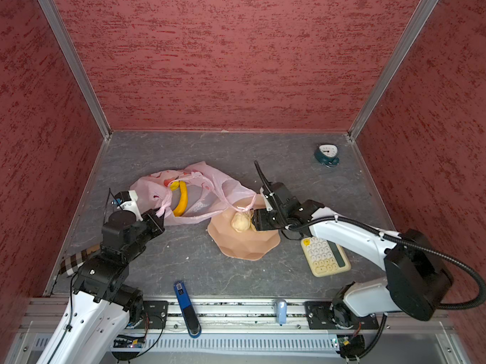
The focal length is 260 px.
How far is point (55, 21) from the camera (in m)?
0.85
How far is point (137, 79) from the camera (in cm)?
105.0
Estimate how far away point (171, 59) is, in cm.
97.4
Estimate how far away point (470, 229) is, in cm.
69.4
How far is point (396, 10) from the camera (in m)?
0.85
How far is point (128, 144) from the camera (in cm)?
118.6
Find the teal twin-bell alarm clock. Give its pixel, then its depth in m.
(326, 154), 1.101 m
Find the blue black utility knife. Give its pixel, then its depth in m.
(193, 327), 0.694 m
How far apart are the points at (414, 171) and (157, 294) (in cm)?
94.7
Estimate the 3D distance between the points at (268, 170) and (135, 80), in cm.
66.7
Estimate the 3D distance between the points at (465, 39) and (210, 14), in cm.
73.3
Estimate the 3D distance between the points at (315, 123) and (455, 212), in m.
0.63
